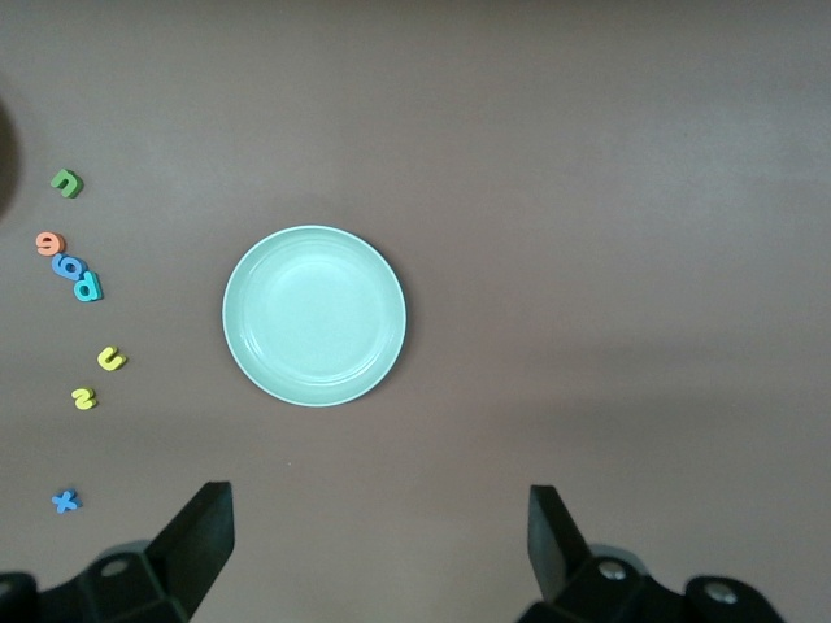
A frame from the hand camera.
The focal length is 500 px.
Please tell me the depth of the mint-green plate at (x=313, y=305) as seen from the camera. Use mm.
562 millimetres.

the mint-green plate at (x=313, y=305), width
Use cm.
19.8 centimetres.

